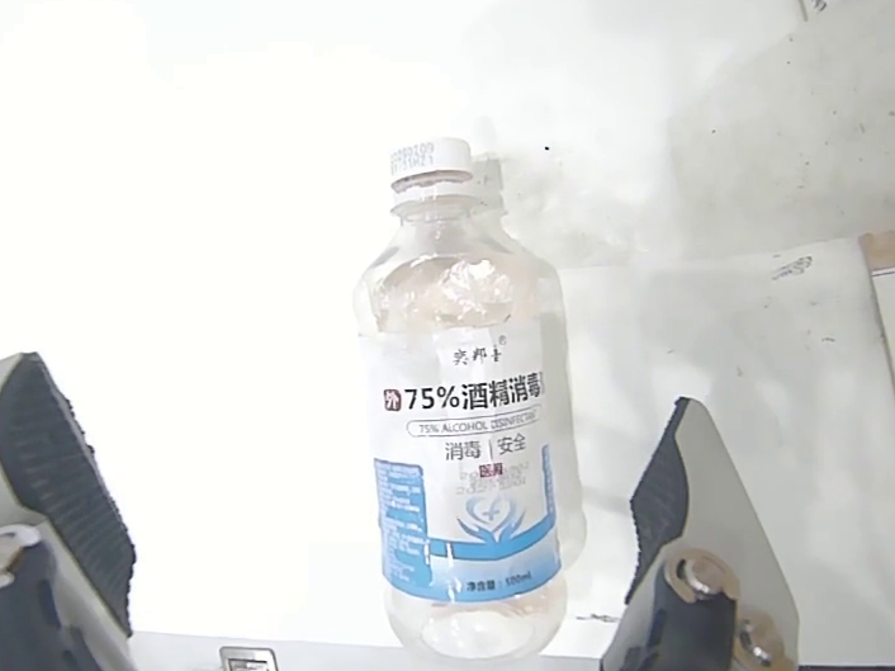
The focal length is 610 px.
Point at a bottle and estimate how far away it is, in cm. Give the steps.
Pixel: (459, 315)
Endpoints: (442, 138), (494, 658)
Span in pixels = sqrt((494 - 442)^2 + (658 - 138)^2) = 523 px
Actual span: about 17.4 cm
Depth = focal length * actual span / span in pixels = 610 * 17.4 / 523 = 20.3 cm
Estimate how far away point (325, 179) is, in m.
0.261
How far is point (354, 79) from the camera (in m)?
0.250
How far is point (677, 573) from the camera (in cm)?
8.7
